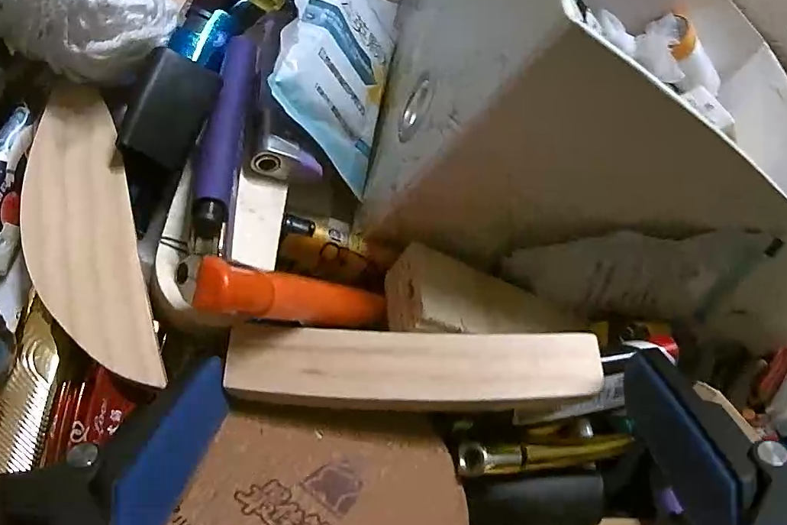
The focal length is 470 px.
(1) Work out how far the long wooden block at (414,361) is from the camera's viewpoint. Roughly is fine. Tell me briefly. If something is missing from the image, reply 'missing'.
Solution: Roughly 11 centimeters.
(2) Where in the image can you see a white cardboard shoe box? If something is missing from the image, reply 'missing'.
Solution: (590,154)
(3) orange marker visible?
Solution: Yes
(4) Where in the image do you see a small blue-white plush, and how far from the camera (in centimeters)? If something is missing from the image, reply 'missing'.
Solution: missing
